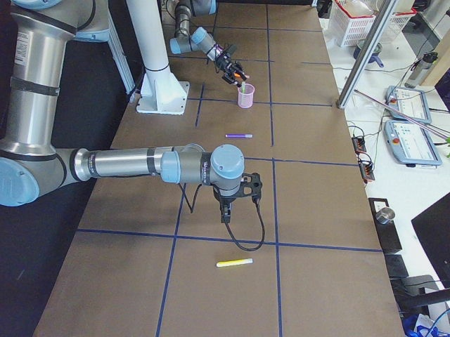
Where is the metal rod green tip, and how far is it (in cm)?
(415, 121), 146.6 cm
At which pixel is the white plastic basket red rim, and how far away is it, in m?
(351, 22), 1.804 m
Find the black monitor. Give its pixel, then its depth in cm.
(432, 225), 90.5 cm
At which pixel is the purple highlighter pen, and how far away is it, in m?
(227, 135), 1.321 m
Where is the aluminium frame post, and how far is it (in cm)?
(373, 36), 110.0 cm
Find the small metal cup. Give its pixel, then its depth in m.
(385, 215), 1.091 m
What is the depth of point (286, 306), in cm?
88.4
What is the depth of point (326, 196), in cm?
112.6
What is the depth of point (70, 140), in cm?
110.1
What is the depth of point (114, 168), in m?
0.720
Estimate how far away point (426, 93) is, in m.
1.659
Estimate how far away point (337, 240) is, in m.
1.013
